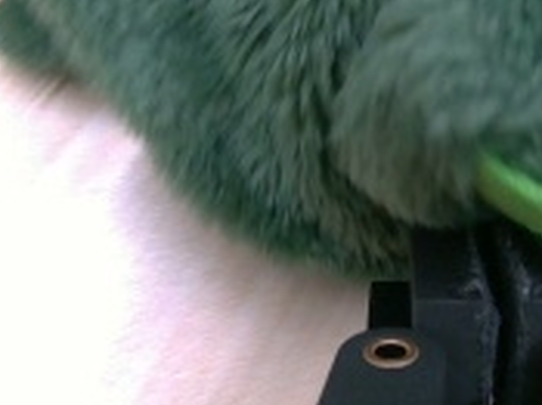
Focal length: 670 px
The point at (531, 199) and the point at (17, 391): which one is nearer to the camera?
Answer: The point at (531, 199)
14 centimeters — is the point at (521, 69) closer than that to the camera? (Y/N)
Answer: Y
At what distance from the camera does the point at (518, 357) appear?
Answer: 7.4 centimeters
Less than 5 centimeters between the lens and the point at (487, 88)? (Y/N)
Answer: N
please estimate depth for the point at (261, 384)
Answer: 11.4 centimeters
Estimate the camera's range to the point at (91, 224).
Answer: 12.6 centimeters
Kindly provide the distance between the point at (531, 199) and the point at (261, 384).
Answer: 5.7 centimeters
